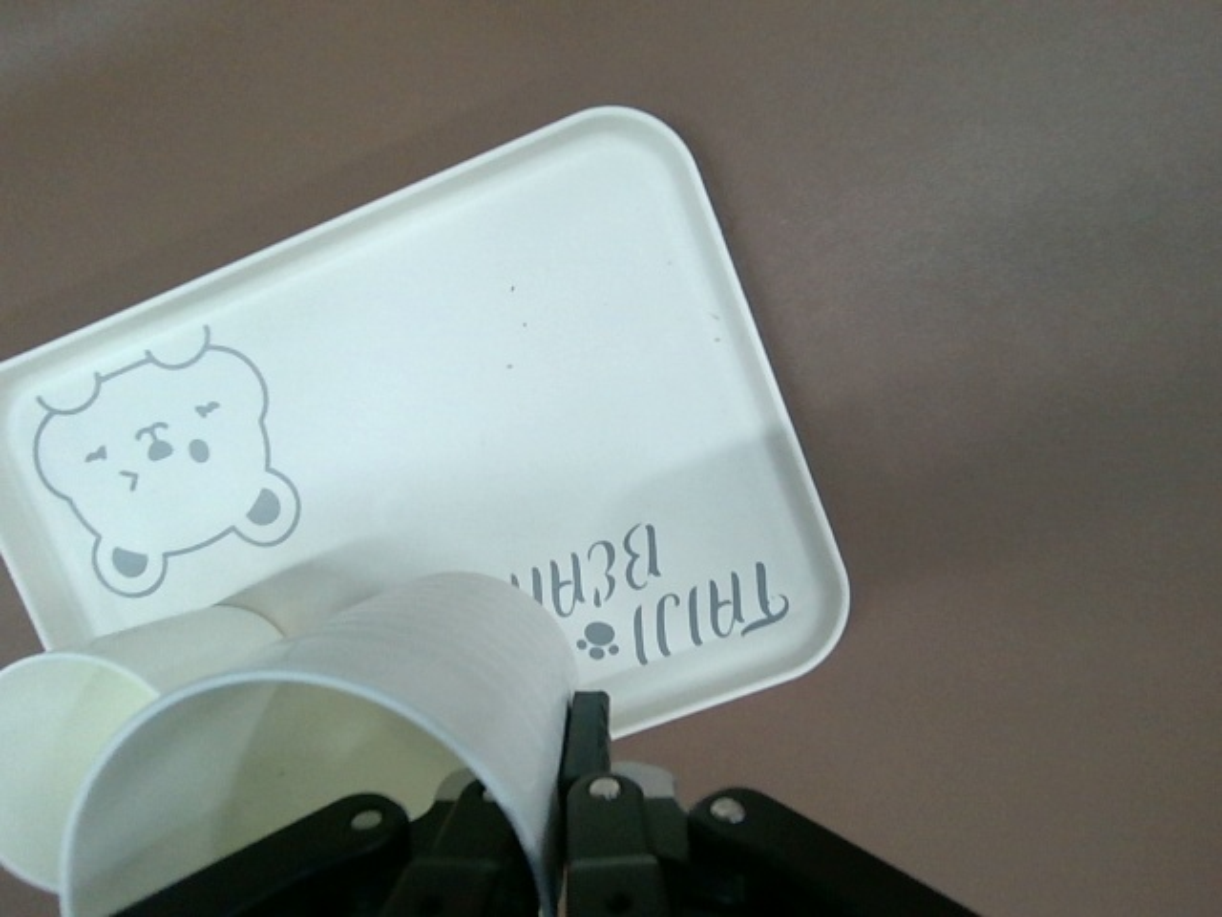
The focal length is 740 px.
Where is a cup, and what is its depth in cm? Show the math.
Location: (440, 677)
Opposite edges: (110, 746), (562, 742)
Apparent size = √((562 - 110)² + (746 - 742)²) = 452 px
True size ≈ 7.2 cm
Depth = focal length × true size / apparent size = 740 × 7.2 / 452 = 11.8 cm
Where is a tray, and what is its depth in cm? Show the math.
Location: (499, 371)
Opposite edges: (38, 634), (767, 364)
Apparent size = √((767 - 38)² + (634 - 364)²) = 777 px
True size ≈ 31.4 cm
Depth = focal length × true size / apparent size = 740 × 31.4 / 777 = 29.9 cm
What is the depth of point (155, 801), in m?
0.124
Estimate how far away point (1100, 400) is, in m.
0.272
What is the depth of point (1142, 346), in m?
0.269
